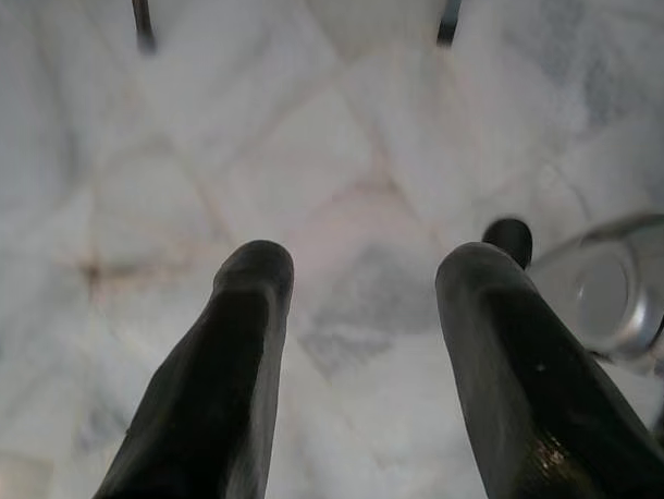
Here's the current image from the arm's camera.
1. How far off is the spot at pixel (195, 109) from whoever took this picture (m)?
0.634 metres.
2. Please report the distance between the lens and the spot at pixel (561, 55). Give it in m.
0.581 metres.
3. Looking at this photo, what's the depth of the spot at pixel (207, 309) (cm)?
7.4 centimetres.
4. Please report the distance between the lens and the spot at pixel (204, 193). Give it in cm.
63.8 centimetres.
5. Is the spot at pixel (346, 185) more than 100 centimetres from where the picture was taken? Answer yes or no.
No.
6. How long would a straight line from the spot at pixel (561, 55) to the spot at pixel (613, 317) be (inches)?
17.9 inches.
